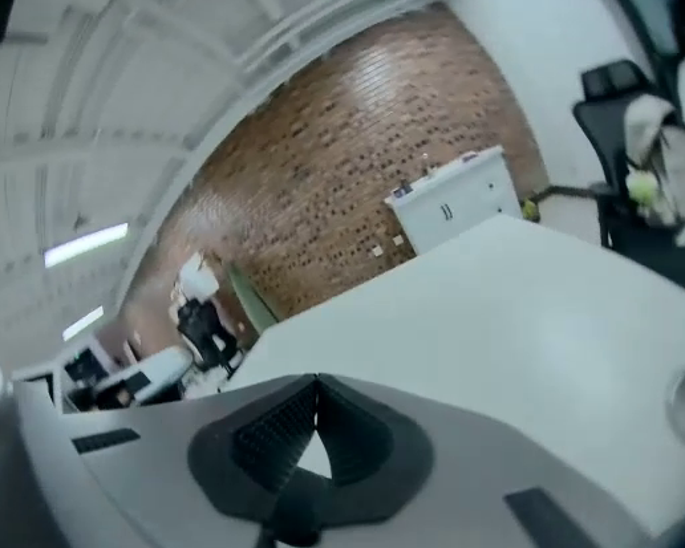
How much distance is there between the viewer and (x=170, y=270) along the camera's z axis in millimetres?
2608

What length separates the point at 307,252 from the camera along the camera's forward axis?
2229 mm

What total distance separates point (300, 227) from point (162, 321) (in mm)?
3750

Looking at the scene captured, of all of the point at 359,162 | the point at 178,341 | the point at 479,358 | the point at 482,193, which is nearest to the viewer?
the point at 479,358

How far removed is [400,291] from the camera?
16.36 inches

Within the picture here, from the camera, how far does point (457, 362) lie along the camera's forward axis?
207mm

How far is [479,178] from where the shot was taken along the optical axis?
1.327 metres

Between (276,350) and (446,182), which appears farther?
(446,182)

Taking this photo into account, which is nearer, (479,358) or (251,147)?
(479,358)

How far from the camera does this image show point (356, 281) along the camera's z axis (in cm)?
229.1

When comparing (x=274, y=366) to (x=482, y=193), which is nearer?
(x=274, y=366)

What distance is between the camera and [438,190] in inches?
55.61

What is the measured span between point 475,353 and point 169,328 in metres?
4.877

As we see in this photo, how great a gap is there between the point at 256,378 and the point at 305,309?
2135 mm

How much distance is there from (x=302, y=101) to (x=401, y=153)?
1.113m

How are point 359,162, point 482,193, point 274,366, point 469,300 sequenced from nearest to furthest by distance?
point 469,300
point 274,366
point 482,193
point 359,162

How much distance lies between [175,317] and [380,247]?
333.5 centimetres

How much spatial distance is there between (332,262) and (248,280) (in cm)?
97.3

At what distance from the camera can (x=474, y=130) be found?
1546 millimetres

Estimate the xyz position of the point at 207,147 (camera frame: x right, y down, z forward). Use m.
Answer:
(-1.553, -1.530, 1.838)

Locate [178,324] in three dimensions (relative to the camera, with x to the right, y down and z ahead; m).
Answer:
(-1.630, 0.512, 1.589)

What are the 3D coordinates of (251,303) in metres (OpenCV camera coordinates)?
(-0.991, 0.322, 2.041)

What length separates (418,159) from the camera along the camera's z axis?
1.742m
